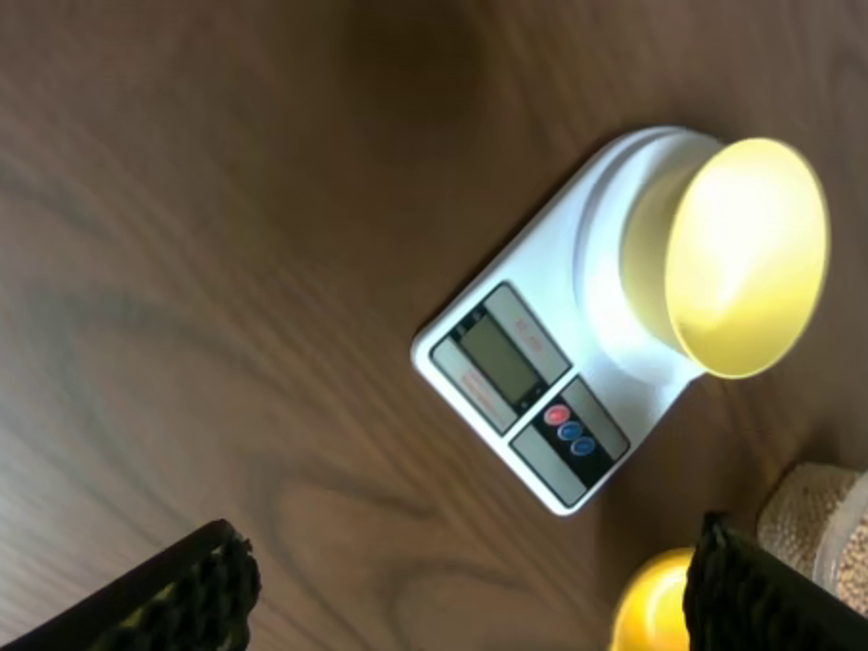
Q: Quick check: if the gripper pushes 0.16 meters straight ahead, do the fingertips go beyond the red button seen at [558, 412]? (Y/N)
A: N
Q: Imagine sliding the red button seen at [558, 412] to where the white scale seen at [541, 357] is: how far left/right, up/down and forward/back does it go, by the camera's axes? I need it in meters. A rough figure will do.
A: 0.01 meters left / 0.03 meters up / 0.02 meters back
